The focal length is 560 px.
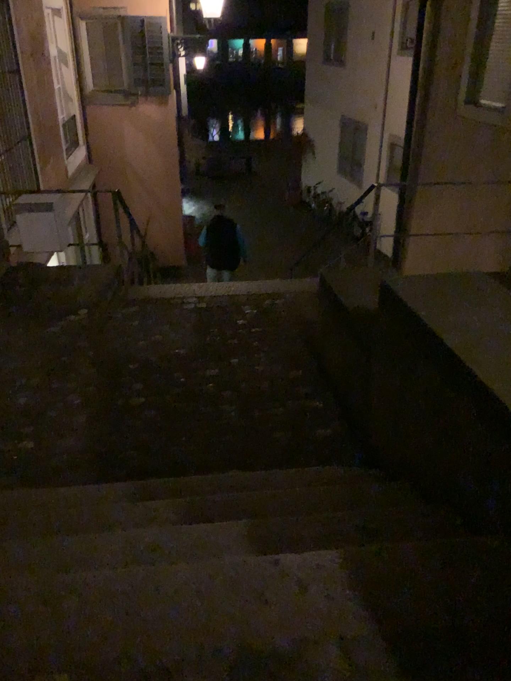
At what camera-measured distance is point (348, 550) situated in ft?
5.52

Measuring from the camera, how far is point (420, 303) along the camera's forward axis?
91.7 inches

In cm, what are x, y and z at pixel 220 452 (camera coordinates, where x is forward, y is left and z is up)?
(303, 18, -64)

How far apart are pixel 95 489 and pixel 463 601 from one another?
157cm

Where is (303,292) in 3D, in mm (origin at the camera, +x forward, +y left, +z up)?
(4969, -432, 356)

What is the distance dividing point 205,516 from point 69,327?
2.72 metres

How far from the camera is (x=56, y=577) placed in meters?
1.64

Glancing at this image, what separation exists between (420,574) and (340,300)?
1.89 meters

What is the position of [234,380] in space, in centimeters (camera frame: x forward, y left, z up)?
(365, 13, -31)

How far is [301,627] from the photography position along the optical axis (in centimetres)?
143

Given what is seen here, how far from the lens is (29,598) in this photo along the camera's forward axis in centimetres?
154

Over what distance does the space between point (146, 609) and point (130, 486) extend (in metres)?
1.03

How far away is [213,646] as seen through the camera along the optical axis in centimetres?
138

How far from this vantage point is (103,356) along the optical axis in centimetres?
396

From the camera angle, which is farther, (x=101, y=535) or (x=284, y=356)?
(x=284, y=356)

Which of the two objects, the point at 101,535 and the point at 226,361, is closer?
the point at 101,535

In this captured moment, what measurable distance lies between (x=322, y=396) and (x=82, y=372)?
62.8 inches

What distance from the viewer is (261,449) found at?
3.03m

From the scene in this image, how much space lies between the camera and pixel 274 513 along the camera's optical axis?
2.08 m

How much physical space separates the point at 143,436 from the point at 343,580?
71.9 inches
